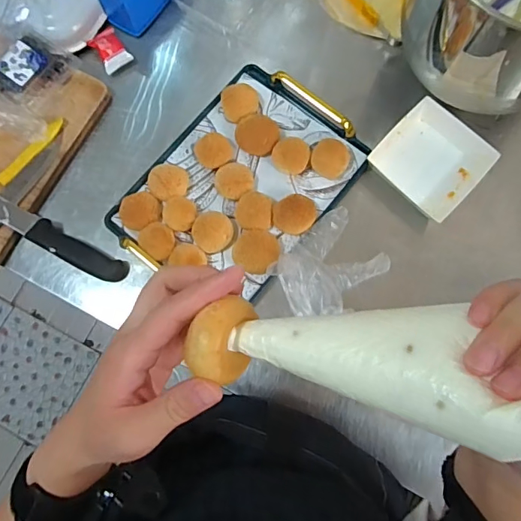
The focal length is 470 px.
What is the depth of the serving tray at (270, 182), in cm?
60.2
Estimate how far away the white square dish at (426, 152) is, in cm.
61.8
